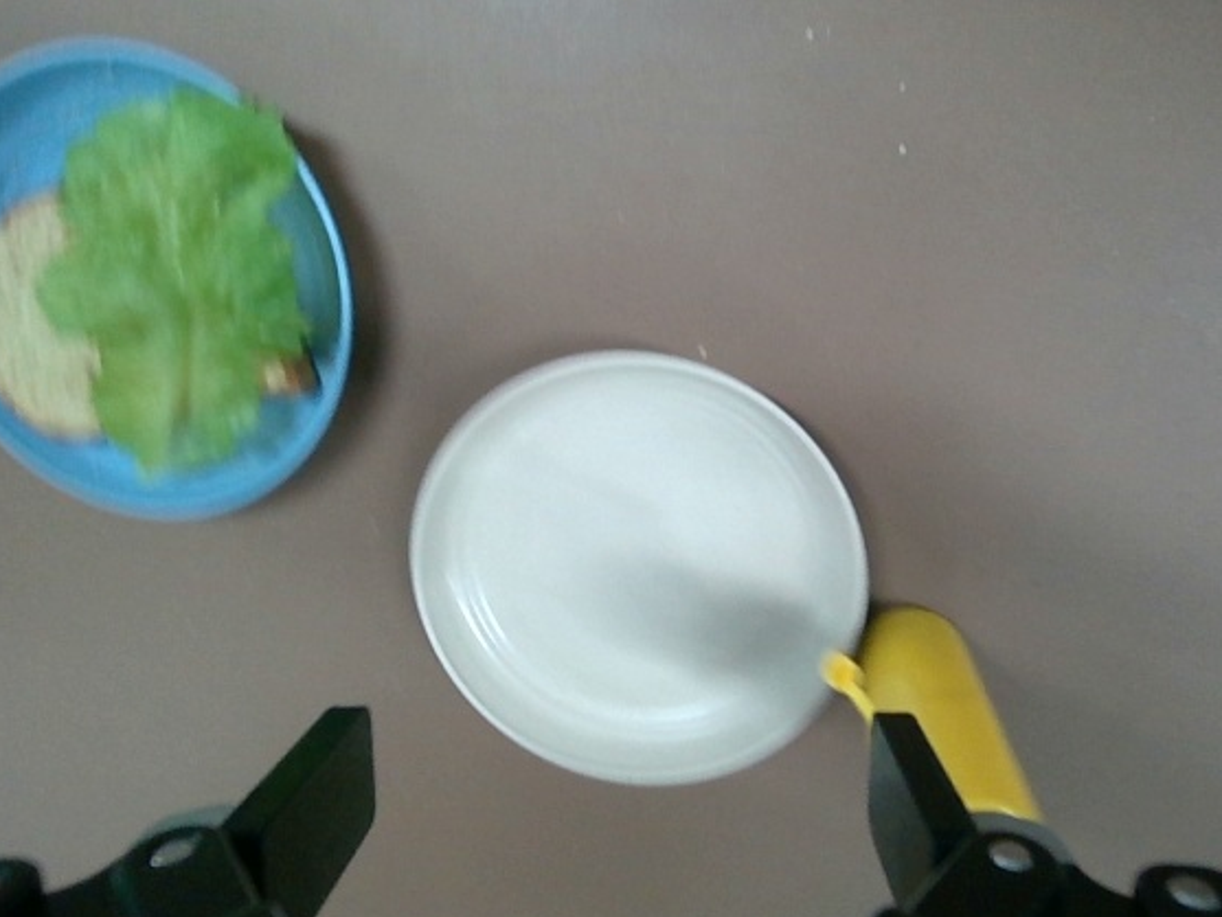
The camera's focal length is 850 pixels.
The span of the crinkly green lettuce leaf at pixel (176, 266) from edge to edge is 0.107m.
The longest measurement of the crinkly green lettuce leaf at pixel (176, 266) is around 0.153m.
